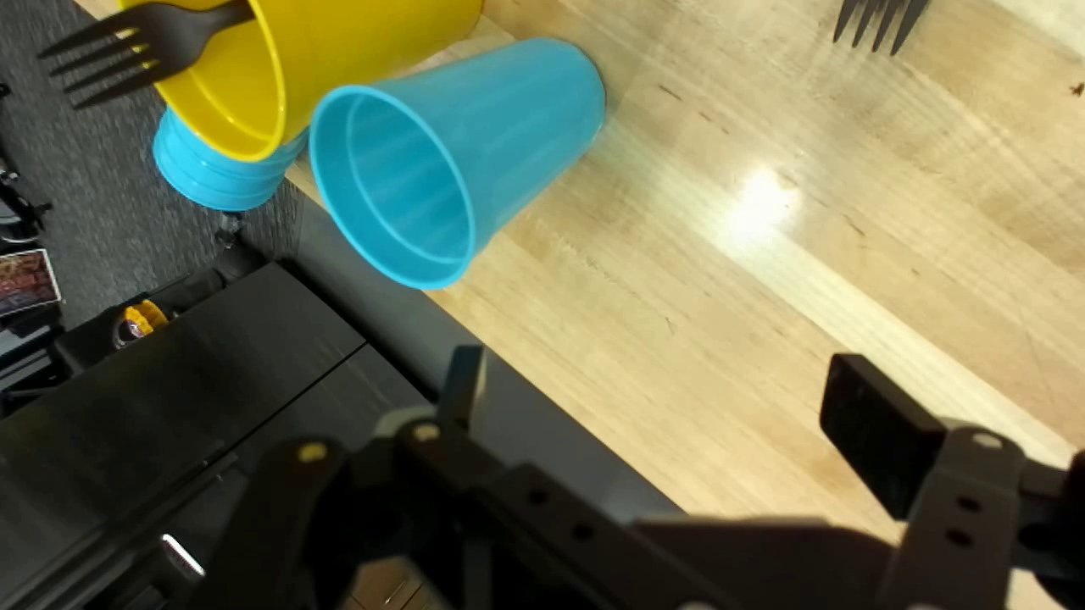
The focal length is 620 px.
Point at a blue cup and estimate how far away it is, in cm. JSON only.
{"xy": [446, 142], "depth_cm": 18.9}
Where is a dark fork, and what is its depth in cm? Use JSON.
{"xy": [171, 30], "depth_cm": 23.5}
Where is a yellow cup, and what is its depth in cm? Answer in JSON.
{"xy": [318, 45], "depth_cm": 21.3}
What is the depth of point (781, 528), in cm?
9.4
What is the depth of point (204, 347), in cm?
206.4
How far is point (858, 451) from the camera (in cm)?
14.4
